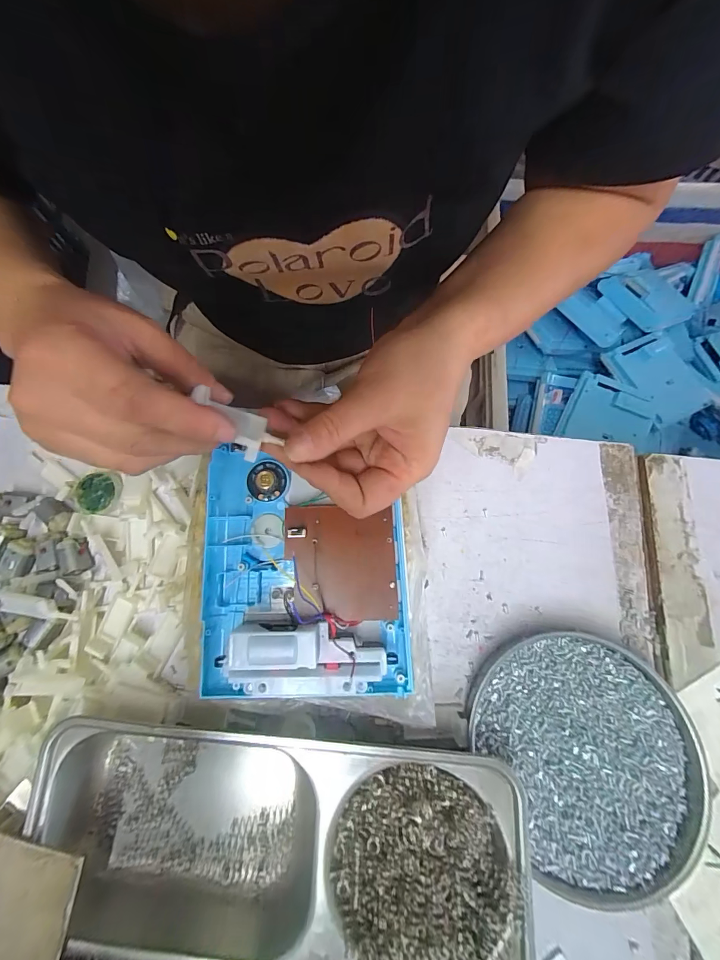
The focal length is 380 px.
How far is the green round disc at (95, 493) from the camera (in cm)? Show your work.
Edge pixels: (73, 493), (116, 493)
Real size ~ 3.3 cm
Apparent size = 116 - 73 = 43 px
Distance from the camera = focal length * real size / apparent size = 380 * 3.3 / 43 = 29.2 cm
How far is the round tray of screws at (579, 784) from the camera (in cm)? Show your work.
Edge pixels: (589, 634), (589, 908)
Real size ~ 17.4 cm
Apparent size = 908 - 634 = 274 px
Distance from the camera = focal length * real size / apparent size = 380 * 17.4 / 274 = 24.1 cm
